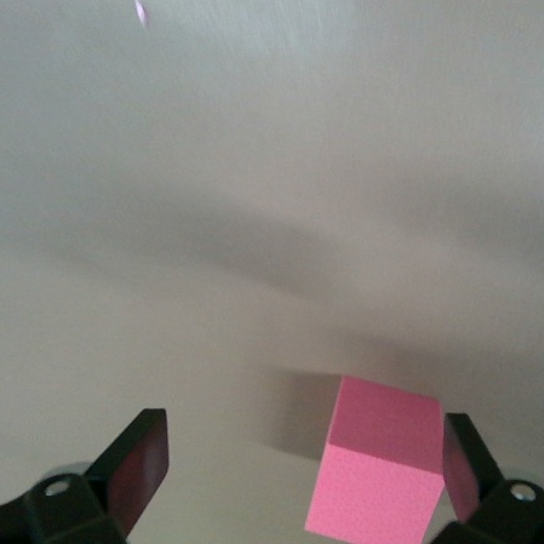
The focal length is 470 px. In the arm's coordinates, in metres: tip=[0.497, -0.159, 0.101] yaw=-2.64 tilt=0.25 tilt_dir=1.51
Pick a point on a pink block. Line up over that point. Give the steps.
Pink block: pixel (378, 484)
Spot straight below the gripper: (342, 312)
Gap right in the picture ~ 0.023 m
Gap up in the picture ~ -0.068 m
Picture right, in the arm's axes = (cos(yaw), sin(yaw)) = (cos(-2.64), sin(-2.64)) = (-0.877, -0.481)
Picture up, in the arm's axes = (-sin(yaw), cos(yaw)) = (0.481, -0.877)
Move = gap right * picture right + gap up * picture up = 0.023 * (-0.877, -0.481) + (-0.068) * (0.481, -0.877) = (-0.053, 0.049) m
Target = tip + move = (0.497, -0.159) + (-0.053, 0.049) = (0.444, -0.110) m
Length of the move = sqrt((-0.053)**2 + 0.049**2) = 0.072 m
Lined up before the move (within 0.02 m)? 0.072 >= 0.02, so no
